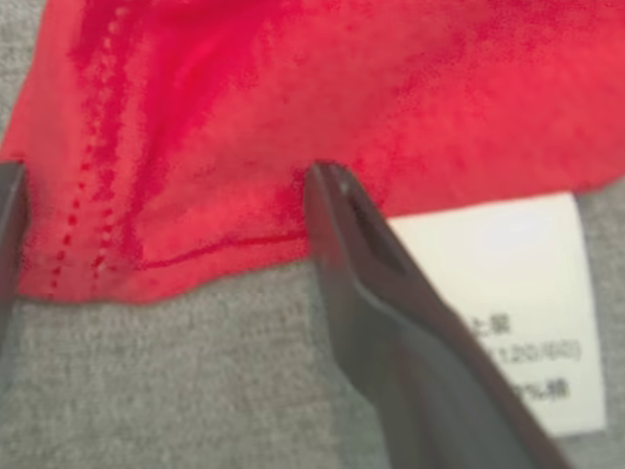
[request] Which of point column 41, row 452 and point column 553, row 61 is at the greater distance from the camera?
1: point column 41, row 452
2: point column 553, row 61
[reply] 2: point column 553, row 61
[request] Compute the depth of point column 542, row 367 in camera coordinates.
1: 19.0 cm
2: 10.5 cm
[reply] 2: 10.5 cm
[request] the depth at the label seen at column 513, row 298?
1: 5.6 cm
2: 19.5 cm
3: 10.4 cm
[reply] 3: 10.4 cm
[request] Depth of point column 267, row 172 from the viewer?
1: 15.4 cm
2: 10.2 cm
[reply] 2: 10.2 cm
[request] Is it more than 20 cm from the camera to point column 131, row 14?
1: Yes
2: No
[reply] 2: No
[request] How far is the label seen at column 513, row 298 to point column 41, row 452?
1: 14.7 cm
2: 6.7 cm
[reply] 2: 6.7 cm
